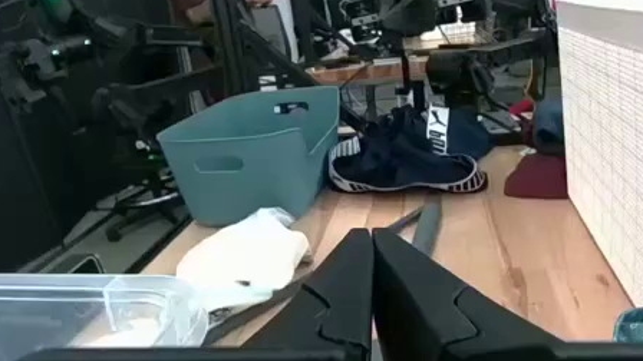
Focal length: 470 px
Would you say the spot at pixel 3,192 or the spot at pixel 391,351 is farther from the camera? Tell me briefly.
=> The spot at pixel 3,192 is more distant.
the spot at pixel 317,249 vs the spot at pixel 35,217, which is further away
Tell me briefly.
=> The more distant is the spot at pixel 35,217.
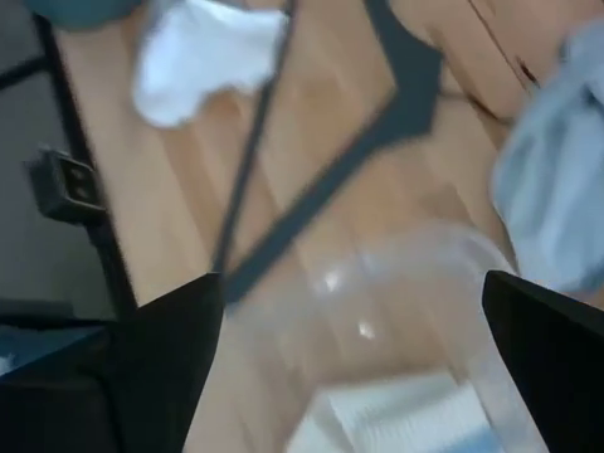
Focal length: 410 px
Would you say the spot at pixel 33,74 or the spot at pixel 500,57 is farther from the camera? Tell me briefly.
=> The spot at pixel 33,74 is more distant.
